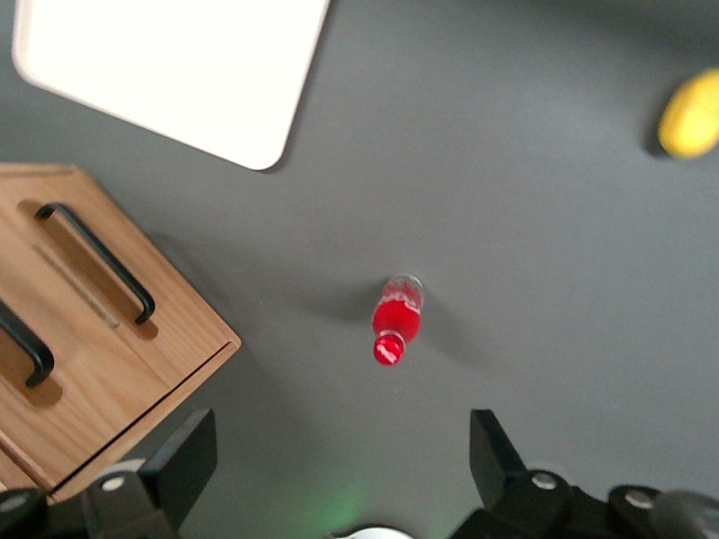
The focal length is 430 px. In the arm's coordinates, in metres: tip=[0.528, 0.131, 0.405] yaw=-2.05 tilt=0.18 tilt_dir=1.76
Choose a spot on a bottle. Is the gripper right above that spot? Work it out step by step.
Bottle: at (396, 320)
Spot straight below the gripper: (403, 232)
Error right in the picture ≈ -0.001 m
Error up in the picture ≈ -0.070 m
Picture right, in the arm's axes = (cos(yaw), sin(yaw)) = (cos(-2.05), sin(-2.05)) = (-0.461, -0.887)
Picture up, in the arm's axes = (-sin(yaw), cos(yaw)) = (0.887, -0.461)
Move = error right * picture right + error up * picture up = -0.001 * (-0.461, -0.887) + (-0.070) * (0.887, -0.461) = (-0.062, 0.033) m
Goal = tip + move = (0.528, 0.131) + (-0.062, 0.033) = (0.466, 0.164) m
Distance to move = sqrt((-0.062)^2 + 0.033^2) = 0.070 m
Lined up (within 0.02 m)? 0.070 >= 0.02, so no
